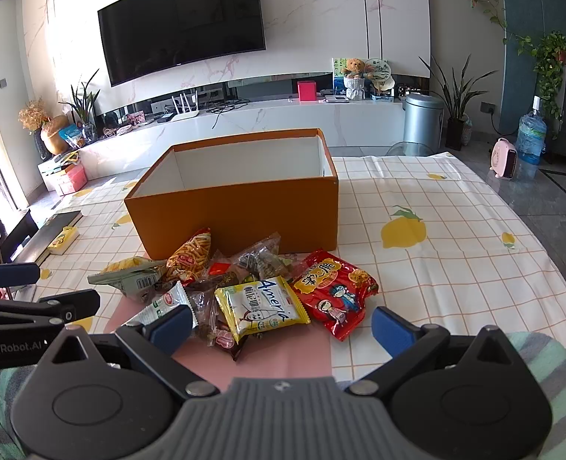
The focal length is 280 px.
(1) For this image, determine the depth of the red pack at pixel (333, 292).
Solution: Estimated at 0.302 m.
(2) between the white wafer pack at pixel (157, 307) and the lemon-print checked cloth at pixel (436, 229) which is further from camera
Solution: The lemon-print checked cloth is deeper.
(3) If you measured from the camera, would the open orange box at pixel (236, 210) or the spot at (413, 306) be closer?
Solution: The spot at (413, 306), by the look of it.
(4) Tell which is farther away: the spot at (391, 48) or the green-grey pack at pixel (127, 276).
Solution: The spot at (391, 48) is more distant.
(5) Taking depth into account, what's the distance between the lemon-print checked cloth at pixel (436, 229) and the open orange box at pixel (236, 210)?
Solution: Looks like 0.316 m.
